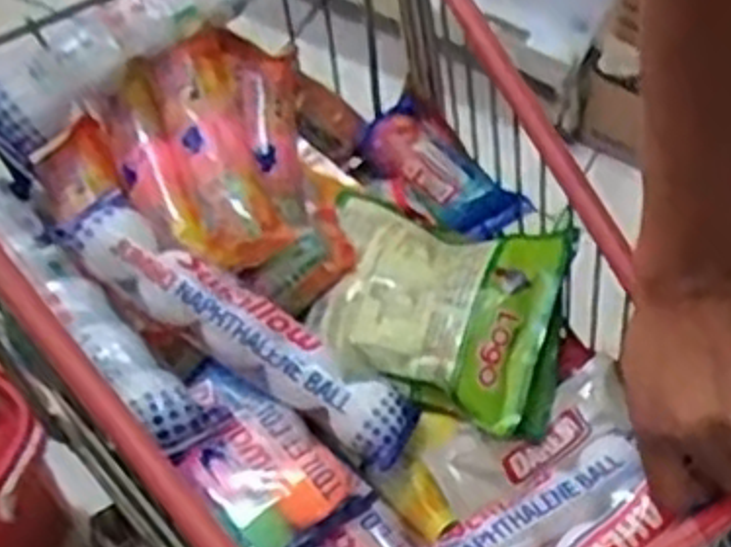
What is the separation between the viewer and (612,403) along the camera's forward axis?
57.4cm

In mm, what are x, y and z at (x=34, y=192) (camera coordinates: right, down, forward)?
(-175, -41, 631)

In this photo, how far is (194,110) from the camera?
0.607 metres

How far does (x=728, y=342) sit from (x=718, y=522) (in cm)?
8.5

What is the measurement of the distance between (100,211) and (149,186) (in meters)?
0.048

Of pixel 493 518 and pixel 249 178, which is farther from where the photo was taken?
pixel 249 178

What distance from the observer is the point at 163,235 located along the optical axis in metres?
0.586

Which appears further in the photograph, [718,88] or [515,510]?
[515,510]

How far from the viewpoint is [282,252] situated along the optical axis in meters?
0.582

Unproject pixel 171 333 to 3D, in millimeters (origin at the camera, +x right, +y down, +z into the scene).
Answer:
(-99, 32, 587)

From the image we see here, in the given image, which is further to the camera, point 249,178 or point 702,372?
point 249,178

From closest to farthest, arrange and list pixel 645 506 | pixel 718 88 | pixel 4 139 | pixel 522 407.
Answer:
1. pixel 718 88
2. pixel 645 506
3. pixel 522 407
4. pixel 4 139

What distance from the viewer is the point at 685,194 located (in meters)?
0.444

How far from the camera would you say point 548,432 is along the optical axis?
562 millimetres

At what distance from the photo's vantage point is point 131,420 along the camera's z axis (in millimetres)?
517

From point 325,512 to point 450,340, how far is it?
0.358 feet

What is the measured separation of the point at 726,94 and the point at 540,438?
21.8 centimetres

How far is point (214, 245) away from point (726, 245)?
263 mm

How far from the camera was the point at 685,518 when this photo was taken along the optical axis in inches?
18.62

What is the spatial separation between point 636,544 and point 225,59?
34.3 centimetres

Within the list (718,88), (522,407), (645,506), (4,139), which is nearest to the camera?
(718,88)

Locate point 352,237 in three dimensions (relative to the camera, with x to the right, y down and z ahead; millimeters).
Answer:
(-6, -18, 603)

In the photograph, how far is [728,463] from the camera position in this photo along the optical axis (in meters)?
0.450
